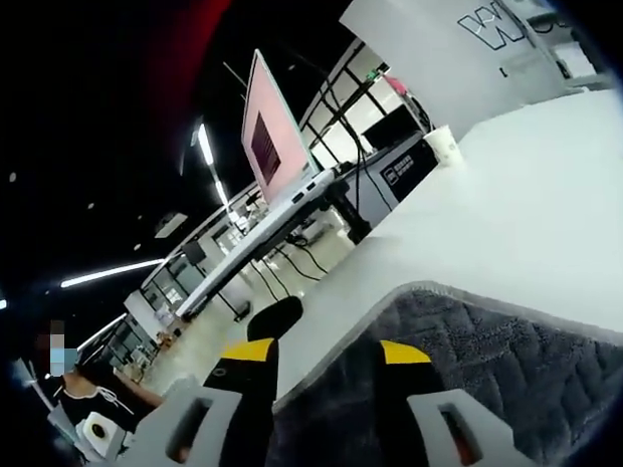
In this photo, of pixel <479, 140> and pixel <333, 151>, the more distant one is pixel <333, 151>.
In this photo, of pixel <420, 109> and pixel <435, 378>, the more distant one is pixel <420, 109>.
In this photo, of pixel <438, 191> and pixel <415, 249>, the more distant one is pixel <438, 191>.
